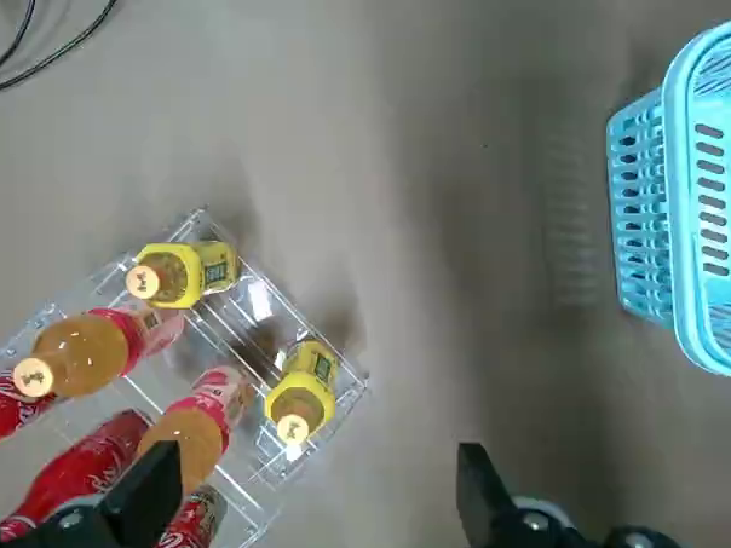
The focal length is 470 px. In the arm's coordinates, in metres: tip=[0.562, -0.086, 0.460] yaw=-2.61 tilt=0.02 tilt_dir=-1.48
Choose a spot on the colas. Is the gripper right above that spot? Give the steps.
Colas: at (78, 465)
Where the gripper would land: (344, 296)
Error right in the image ~ -0.208 m
Error up in the image ~ -0.106 m
Image right, in the arm's axes = (cos(yaw), sin(yaw)) = (cos(-2.61), sin(-2.61)) = (-0.862, -0.507)
Image up, in the arm's axes = (-sin(yaw), cos(yaw)) = (0.507, -0.862)
Move = error right * image right + error up * image up = -0.208 * (-0.862, -0.507) + (-0.106) * (0.507, -0.862) = (0.126, 0.197) m
Target = tip + move = (0.562, -0.086) + (0.126, 0.197) = (0.688, 0.111) m
Distance to move = sqrt(0.126**2 + 0.197**2) = 0.234 m
Lined up (within 0.02 m)? 0.234 >= 0.02, so no
